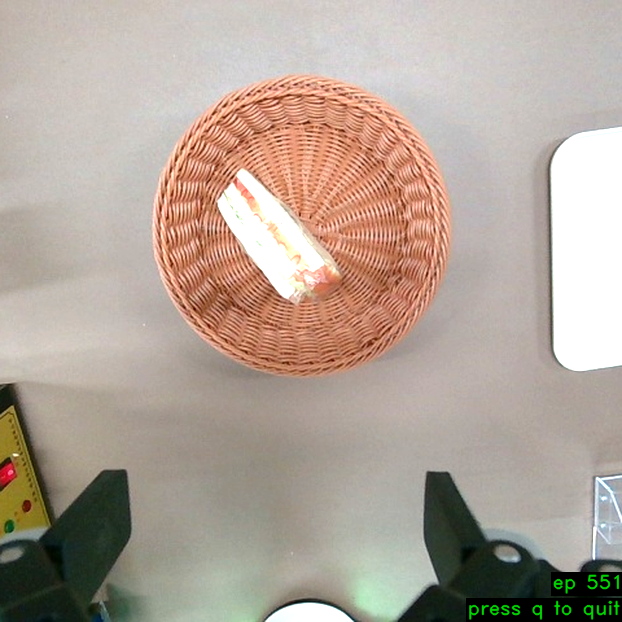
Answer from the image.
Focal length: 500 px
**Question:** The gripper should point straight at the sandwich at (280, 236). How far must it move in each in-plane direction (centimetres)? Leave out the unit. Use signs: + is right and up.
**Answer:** (-2.0, 7.6)

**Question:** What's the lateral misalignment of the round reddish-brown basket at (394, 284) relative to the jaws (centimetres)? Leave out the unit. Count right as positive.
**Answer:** 9.6

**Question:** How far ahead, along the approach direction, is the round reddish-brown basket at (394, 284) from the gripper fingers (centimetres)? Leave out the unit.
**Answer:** 38.8

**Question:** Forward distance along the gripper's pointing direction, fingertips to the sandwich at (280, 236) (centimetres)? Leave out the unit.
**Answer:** 30.3

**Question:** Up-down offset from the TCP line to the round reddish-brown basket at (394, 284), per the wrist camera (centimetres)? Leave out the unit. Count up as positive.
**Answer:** 2.4

